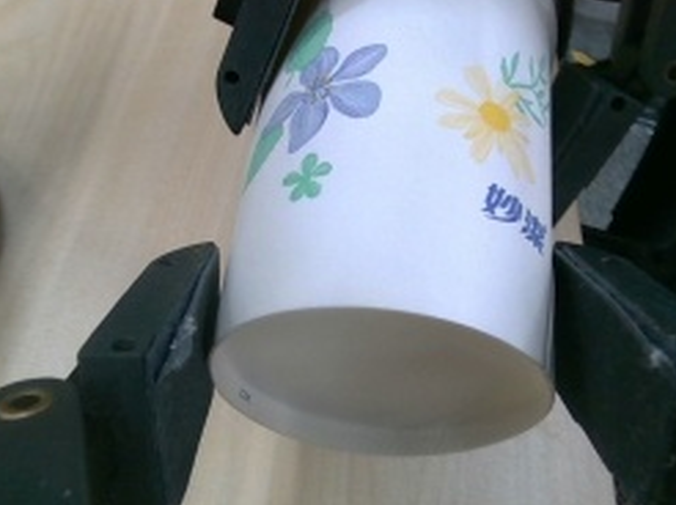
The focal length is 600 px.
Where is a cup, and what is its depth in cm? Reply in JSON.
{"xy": [405, 218], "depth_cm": 7.2}
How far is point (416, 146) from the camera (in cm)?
7.7
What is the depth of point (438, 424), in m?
0.089
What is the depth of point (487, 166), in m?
0.078
